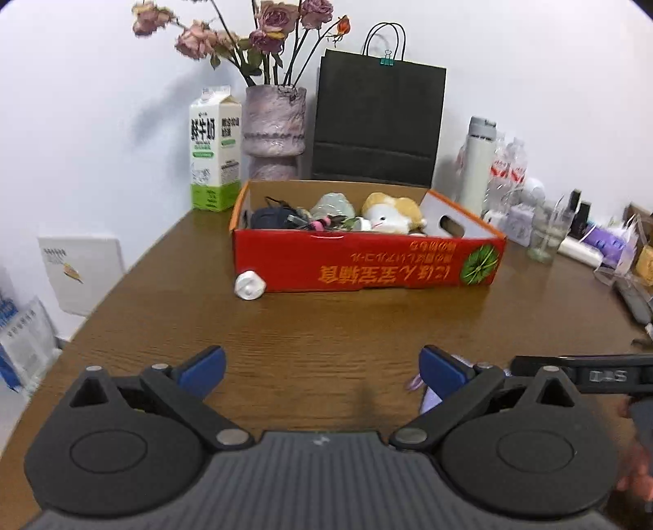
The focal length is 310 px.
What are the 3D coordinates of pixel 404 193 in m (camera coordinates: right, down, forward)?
(0.144, -0.139, 0.515)

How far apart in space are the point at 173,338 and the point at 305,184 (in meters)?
0.331

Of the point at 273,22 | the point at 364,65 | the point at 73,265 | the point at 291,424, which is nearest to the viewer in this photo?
the point at 291,424

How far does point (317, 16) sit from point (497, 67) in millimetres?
486

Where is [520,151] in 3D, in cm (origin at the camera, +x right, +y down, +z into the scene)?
(51.3, -31.3, 62.4)

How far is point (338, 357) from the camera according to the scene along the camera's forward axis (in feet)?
0.794

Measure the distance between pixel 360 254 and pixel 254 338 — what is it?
0.132m

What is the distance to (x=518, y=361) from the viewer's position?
0.725 feet

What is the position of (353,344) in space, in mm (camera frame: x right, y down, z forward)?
(27, 62, 258)

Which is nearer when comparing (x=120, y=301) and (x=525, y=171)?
(x=120, y=301)

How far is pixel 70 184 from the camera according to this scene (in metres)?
0.670

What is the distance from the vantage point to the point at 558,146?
0.630 meters

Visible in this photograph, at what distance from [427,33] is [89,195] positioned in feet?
3.338

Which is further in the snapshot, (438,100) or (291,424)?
(438,100)

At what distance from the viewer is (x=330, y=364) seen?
0.769ft

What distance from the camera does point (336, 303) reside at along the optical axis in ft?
1.015

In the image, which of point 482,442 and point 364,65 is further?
point 364,65

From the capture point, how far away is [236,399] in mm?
196

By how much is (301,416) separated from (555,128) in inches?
37.23

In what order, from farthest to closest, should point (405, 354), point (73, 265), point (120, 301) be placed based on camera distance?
point (73, 265) → point (120, 301) → point (405, 354)

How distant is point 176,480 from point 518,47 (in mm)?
951

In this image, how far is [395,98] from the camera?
0.519 m

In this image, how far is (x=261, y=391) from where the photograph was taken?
0.205m
